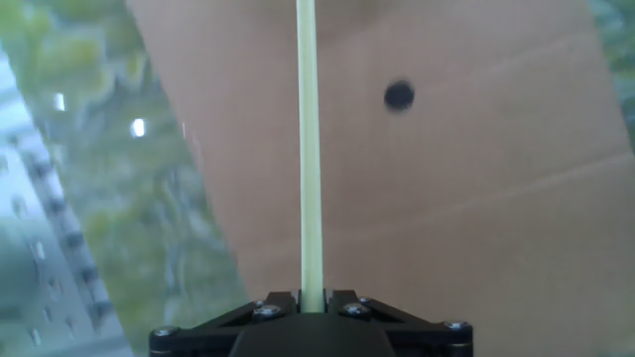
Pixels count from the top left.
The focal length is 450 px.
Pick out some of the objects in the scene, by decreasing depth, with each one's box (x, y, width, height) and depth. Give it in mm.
perforated metal plate: [0, 55, 132, 302]; 457 mm
brown cardboard sheet: [131, 0, 504, 356]; 394 mm
black round object: [384, 80, 31, 32]; 391 mm

